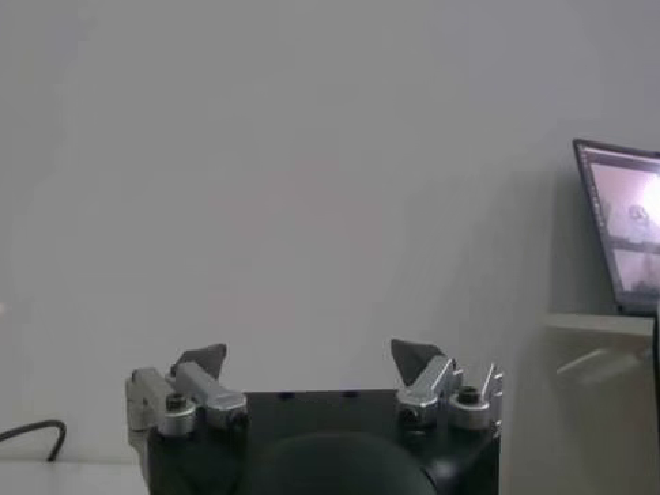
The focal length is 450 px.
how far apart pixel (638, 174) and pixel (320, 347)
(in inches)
21.2 in

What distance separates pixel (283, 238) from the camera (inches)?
23.4 in

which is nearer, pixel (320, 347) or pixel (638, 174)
Pixel (320, 347)

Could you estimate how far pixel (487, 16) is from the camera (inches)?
27.7 in

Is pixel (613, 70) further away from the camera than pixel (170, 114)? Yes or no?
Yes

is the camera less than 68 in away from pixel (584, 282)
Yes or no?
Yes

